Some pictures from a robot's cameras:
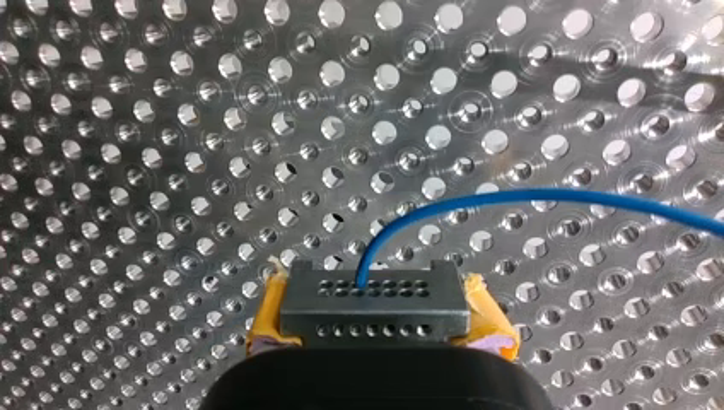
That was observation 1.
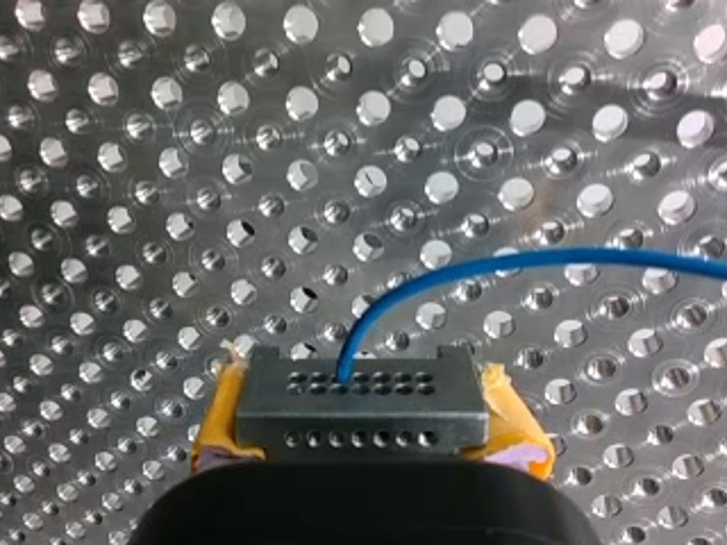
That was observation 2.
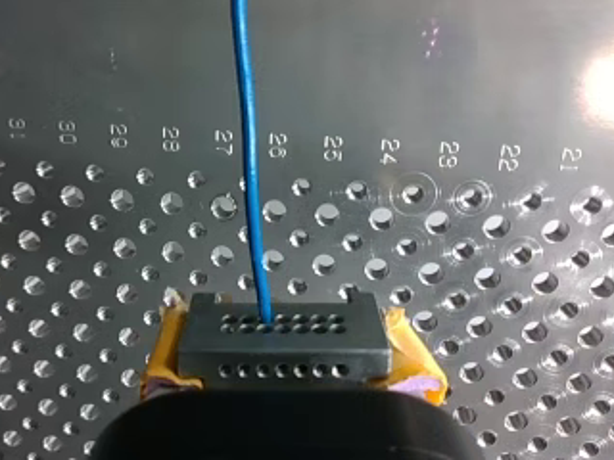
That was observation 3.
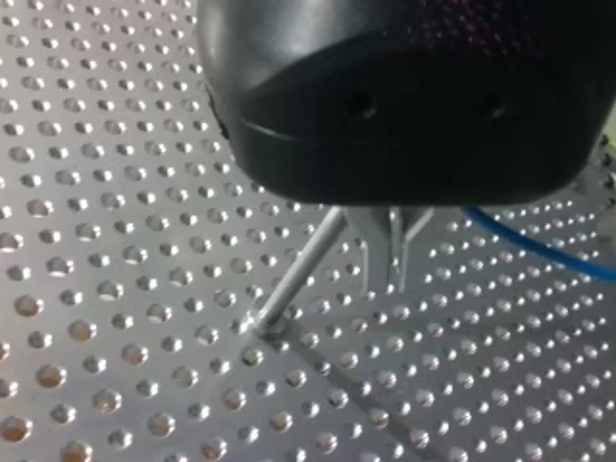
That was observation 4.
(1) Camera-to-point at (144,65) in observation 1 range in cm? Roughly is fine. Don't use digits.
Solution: Twenty centimetres
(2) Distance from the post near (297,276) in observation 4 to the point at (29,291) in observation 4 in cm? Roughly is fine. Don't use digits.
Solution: Ten centimetres
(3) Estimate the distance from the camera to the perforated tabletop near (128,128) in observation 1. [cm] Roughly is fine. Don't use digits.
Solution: Twenty-two centimetres
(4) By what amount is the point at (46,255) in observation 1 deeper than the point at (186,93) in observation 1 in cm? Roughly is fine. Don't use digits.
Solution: Six centimetres
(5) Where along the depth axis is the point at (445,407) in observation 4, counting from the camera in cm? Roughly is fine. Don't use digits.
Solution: Twenty-six centimetres
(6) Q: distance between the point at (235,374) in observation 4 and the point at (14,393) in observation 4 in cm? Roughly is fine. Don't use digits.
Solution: Eight centimetres
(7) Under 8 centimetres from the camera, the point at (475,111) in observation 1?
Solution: No
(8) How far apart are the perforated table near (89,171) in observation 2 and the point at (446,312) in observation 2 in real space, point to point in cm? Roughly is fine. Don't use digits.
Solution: Twelve centimetres
